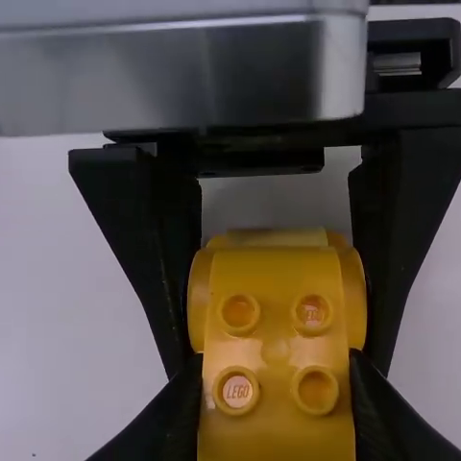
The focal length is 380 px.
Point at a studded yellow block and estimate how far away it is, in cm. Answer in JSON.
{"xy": [278, 300], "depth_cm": 8.9}
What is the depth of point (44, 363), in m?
0.138
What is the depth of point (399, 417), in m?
0.062
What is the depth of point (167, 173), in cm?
10.7
